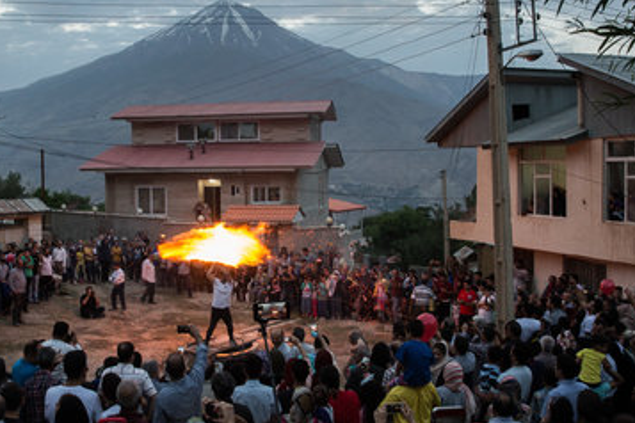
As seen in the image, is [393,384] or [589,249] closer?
[393,384]

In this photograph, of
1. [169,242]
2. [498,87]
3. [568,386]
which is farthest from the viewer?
[169,242]

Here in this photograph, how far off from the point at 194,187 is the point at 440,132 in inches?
605

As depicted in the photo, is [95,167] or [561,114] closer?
[561,114]

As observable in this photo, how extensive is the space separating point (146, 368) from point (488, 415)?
12.8 feet

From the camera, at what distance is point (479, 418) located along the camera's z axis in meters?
7.45

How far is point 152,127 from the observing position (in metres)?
38.2

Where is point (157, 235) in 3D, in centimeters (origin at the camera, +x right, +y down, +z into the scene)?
(-751, 113, 3185)

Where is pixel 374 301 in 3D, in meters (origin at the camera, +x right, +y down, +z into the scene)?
(1.82, 2.93, 23.05)

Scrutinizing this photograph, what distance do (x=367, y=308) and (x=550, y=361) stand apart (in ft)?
48.0

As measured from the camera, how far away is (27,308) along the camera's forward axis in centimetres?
2141

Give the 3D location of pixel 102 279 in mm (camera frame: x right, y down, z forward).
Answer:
(-8645, 2759, 27132)

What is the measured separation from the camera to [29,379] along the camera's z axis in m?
6.66

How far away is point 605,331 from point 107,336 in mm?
14645

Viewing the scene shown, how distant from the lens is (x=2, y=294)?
20.5m

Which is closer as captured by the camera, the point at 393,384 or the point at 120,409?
the point at 120,409

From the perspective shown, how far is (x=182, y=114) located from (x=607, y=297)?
27.6 meters

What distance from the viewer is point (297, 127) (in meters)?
37.3

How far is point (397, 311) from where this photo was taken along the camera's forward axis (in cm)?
2194

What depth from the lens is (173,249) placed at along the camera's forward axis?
2767cm

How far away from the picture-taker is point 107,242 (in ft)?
89.1

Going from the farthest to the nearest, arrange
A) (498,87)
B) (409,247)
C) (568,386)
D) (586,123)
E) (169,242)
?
(409,247), (169,242), (586,123), (498,87), (568,386)

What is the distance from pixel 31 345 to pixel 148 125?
32067mm
